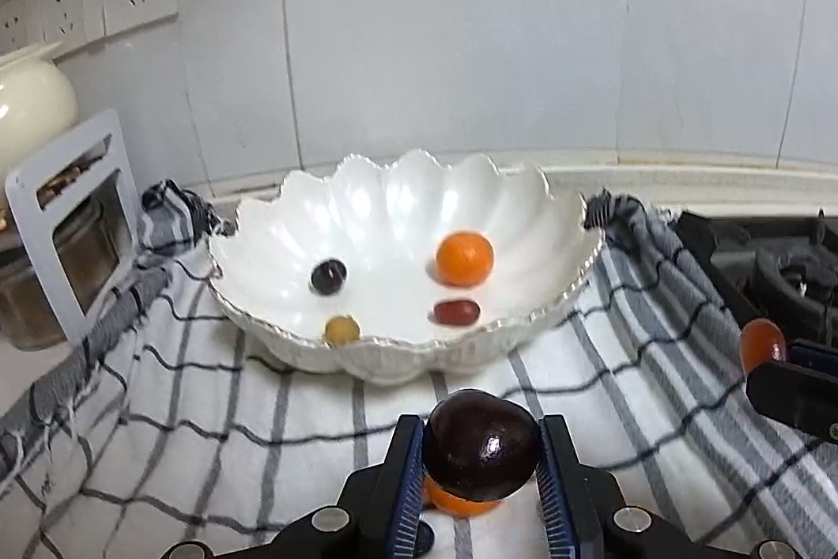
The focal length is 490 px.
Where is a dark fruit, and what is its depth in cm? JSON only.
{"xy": [483, 443], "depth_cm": 10.7}
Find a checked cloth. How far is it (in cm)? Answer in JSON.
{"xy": [171, 429], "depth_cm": 25.6}
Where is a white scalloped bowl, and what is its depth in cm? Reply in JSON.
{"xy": [377, 219], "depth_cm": 43.3}
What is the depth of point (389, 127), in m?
0.45
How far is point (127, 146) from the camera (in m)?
0.39
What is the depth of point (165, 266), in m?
0.38
